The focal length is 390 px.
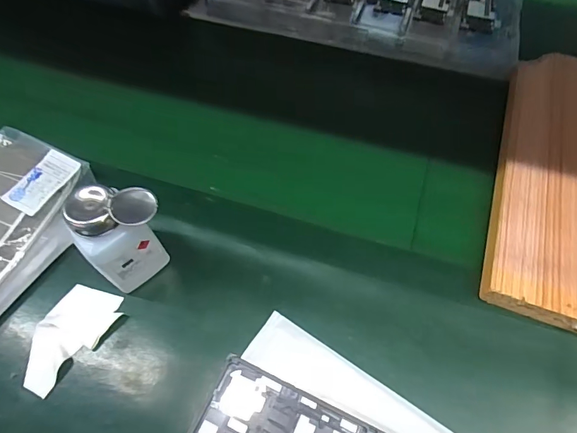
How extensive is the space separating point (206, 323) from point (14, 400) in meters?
0.164

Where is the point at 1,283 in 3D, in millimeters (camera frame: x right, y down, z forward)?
(-262, 61, 353)

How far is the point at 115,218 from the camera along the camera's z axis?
287 millimetres

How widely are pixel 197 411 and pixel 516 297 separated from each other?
282mm

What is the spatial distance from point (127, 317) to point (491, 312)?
12.97 inches

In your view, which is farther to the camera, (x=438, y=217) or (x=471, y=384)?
(x=438, y=217)

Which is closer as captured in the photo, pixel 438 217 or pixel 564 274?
pixel 564 274

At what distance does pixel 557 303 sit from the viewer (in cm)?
33.0

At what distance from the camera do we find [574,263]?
1.148ft

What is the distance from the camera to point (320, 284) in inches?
14.29

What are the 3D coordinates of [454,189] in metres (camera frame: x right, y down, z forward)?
(0.182, -0.030, 0.426)

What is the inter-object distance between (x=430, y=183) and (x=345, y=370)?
0.231 metres

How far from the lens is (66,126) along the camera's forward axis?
0.504 meters

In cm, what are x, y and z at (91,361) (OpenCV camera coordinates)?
(-16.9, 12.5, 33.2)

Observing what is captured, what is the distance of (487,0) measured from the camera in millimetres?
583

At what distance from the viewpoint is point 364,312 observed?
35.2 centimetres

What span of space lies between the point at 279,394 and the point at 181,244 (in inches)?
6.59

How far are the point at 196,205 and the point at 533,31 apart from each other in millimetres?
507

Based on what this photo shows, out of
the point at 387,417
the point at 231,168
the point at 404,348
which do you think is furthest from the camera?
the point at 231,168

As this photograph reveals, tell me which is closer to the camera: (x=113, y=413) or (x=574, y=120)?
(x=113, y=413)

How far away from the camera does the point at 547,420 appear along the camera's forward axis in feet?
1.027

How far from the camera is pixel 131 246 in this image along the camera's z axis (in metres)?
0.318

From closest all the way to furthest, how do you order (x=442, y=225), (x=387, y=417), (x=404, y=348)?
(x=387, y=417) → (x=404, y=348) → (x=442, y=225)
